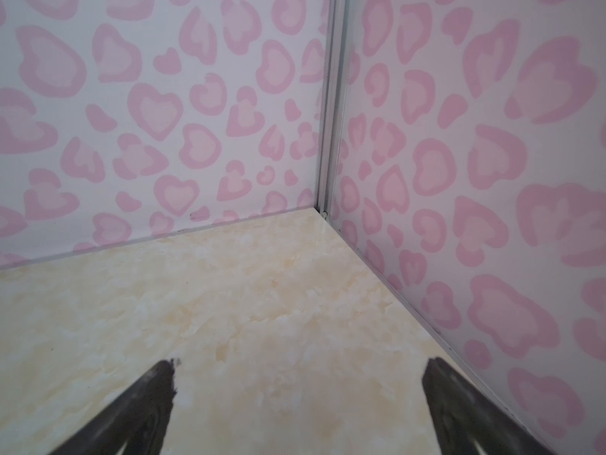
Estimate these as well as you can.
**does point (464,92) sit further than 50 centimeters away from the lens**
No

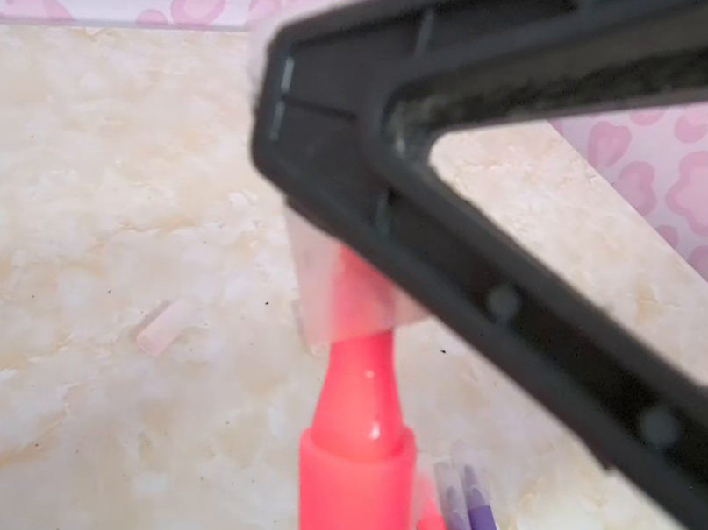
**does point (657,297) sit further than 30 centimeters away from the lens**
Yes

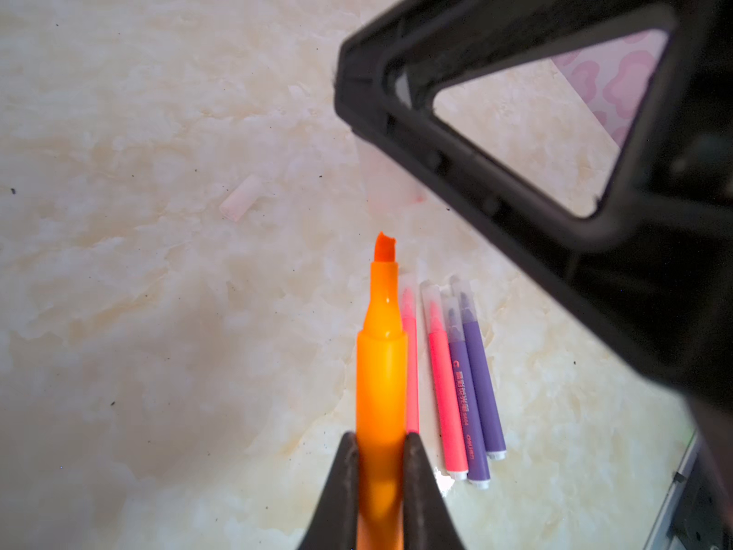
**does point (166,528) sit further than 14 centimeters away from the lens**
Yes

